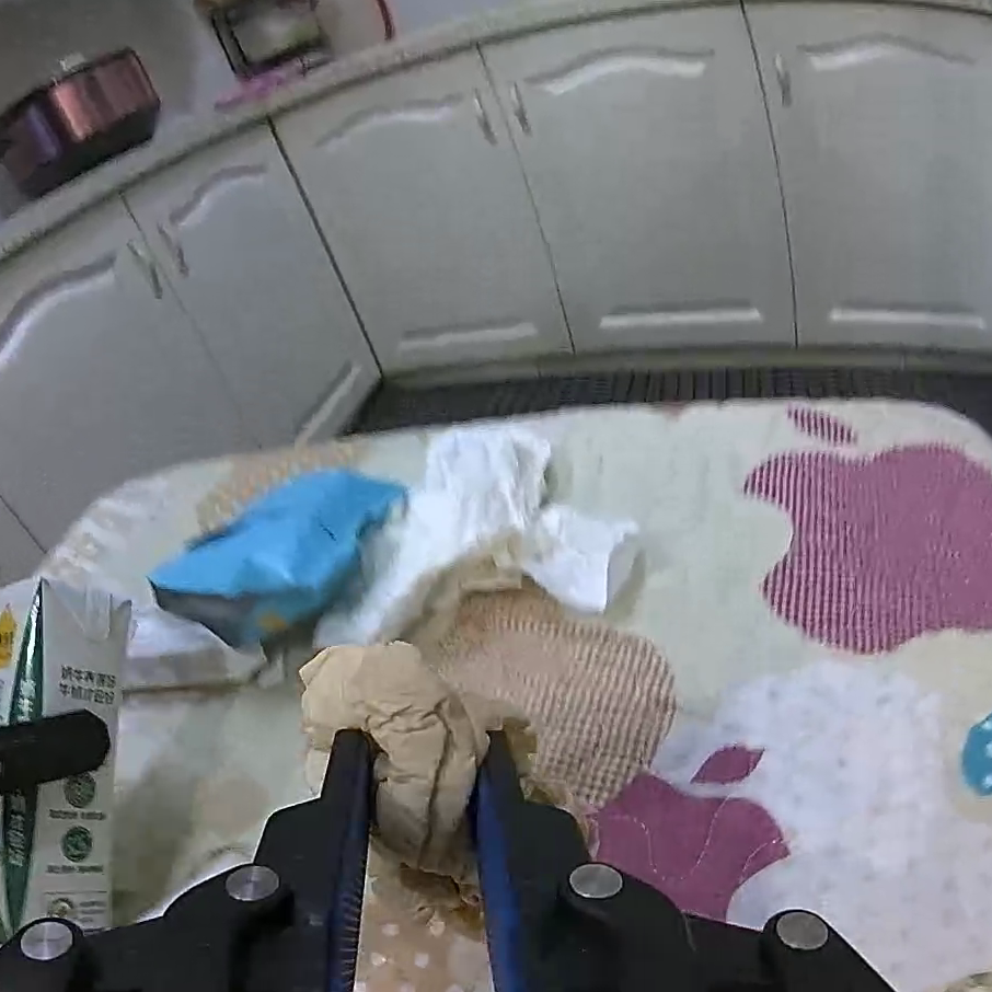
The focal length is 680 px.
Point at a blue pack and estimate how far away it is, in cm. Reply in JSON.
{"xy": [256, 578], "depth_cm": 23.5}
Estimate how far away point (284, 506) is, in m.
0.258
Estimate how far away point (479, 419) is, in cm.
131.5
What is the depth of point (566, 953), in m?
0.068
